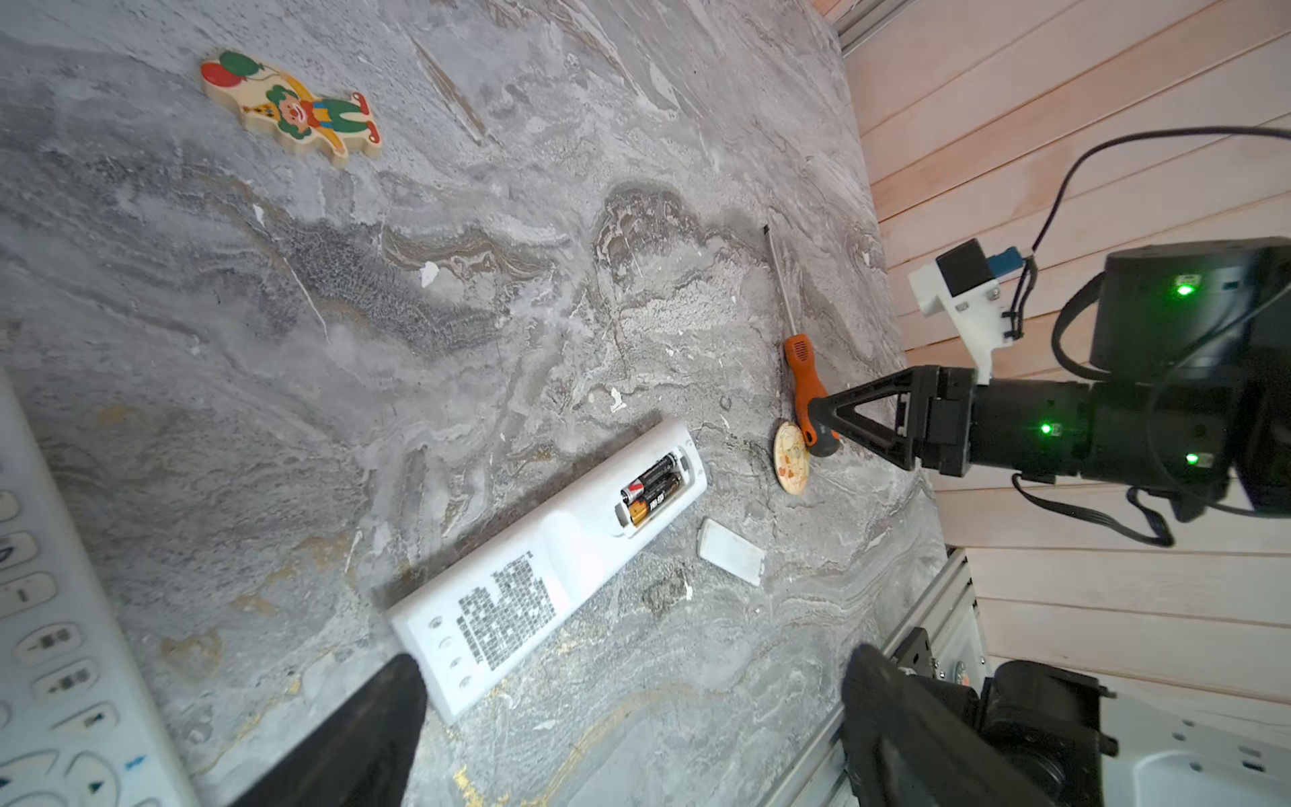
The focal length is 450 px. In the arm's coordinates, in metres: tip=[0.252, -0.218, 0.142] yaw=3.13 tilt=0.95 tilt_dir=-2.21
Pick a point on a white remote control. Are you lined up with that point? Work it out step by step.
White remote control: pixel (481, 615)
Going straight down, the gripper lands at: (444, 615)
Error right in the picture ≈ 0.016 m
Error up in the picture ≈ -0.001 m
Picture right, in the arm's axes = (cos(yaw), sin(yaw)) = (cos(3.13), sin(3.13)) = (-1.000, 0.012)
Picture up, in the arm's axes = (-sin(yaw), cos(yaw)) = (-0.012, -1.000)
Move = error right × picture right + error up × picture up = 0.016 × (-1.000, 0.012) + (-0.001) × (-0.012, -1.000) = (-0.016, 0.001) m
New position = tip + move = (0.252, -0.218) + (-0.016, 0.001) = (0.236, -0.217) m
Length of the move = √((-0.016)² + 0.001²) = 0.016 m
Lined up (within 0.02 m)? 0.016 < 0.02, so yes
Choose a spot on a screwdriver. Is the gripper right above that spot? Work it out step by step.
Screwdriver: pixel (822, 441)
Going straight down, the gripper lands at: (444, 615)
Error right in the picture ≈ 0.302 m
Error up in the picture ≈ 0.102 m
Picture right, in the arm's axes = (cos(yaw), sin(yaw)) = (cos(3.13), sin(3.13)) = (-1.000, 0.012)
Picture up, in the arm's axes = (-sin(yaw), cos(yaw)) = (-0.012, -1.000)
Move = error right × picture right + error up × picture up = 0.302 × (-1.000, 0.012) + 0.102 × (-0.012, -1.000) = (-0.303, -0.098) m
New position = tip + move = (0.252, -0.218) + (-0.303, -0.098) = (-0.051, -0.316) m
Length of the move = √((-0.303)² + (-0.098)²) = 0.318 m
Lined up (within 0.02 m)? 0.318 ≥ 0.02, so no
